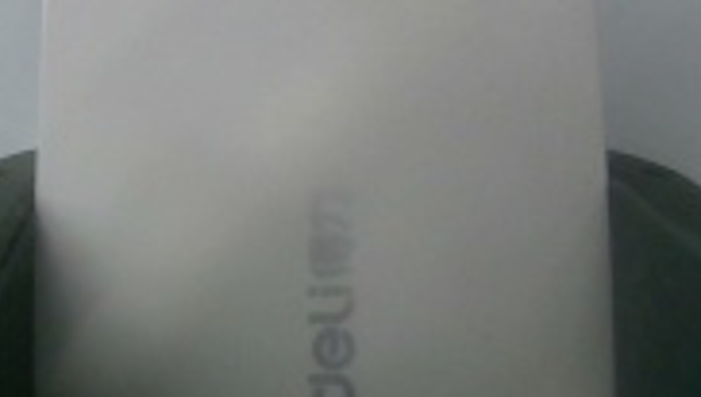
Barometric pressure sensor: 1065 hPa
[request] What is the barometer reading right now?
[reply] 1065 hPa
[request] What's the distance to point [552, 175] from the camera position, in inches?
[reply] 3.7 inches
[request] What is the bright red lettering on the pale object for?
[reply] The lettering is grey, not red.
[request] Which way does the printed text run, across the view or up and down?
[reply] Up and down, turned sideways.
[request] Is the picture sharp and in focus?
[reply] No, the picture is quite blurry.
